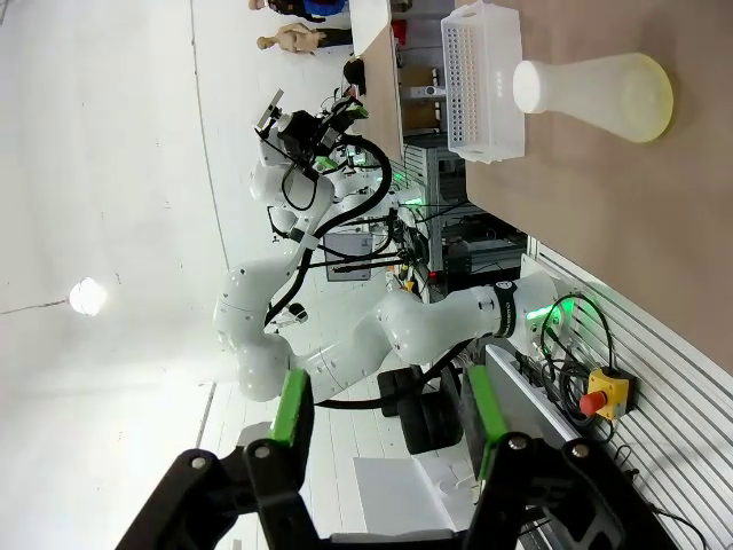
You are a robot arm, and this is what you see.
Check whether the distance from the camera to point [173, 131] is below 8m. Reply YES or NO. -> YES
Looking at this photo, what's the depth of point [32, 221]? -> roughly 3.43m
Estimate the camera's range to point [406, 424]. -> roughly 2.66m
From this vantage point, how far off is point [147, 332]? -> roughly 3.99m
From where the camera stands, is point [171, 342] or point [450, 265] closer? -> point [450, 265]
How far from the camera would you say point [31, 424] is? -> roughly 2.51m
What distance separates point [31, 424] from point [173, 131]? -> roughly 2.98m
